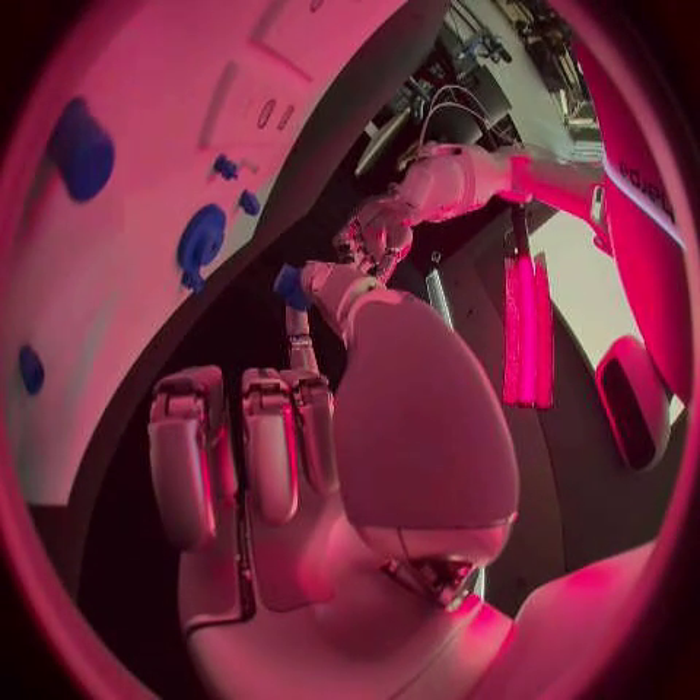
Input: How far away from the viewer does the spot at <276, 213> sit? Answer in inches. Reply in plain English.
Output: The spot at <276, 213> has a depth from the camera of 13.9 in.
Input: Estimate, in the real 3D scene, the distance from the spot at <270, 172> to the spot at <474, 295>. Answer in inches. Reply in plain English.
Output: The spot at <474, 295> lies at a distance from the spot at <270, 172> of about 93.4 in.
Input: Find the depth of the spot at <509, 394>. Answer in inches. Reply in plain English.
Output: From the viewpoint of this photo, the spot at <509, 394> is 16.3 in away.
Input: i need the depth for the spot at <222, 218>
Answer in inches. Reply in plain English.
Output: The estimated depth of the spot at <222, 218> from the camera is 6.2 in.
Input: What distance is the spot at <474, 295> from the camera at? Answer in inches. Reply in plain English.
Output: In camera coordinates, the spot at <474, 295> has a depth of 76.7 in.
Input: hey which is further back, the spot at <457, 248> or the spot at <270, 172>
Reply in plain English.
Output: Between the spot at <457, 248> and the spot at <270, 172>, the one lying at greater depth is the spot at <457, 248>.
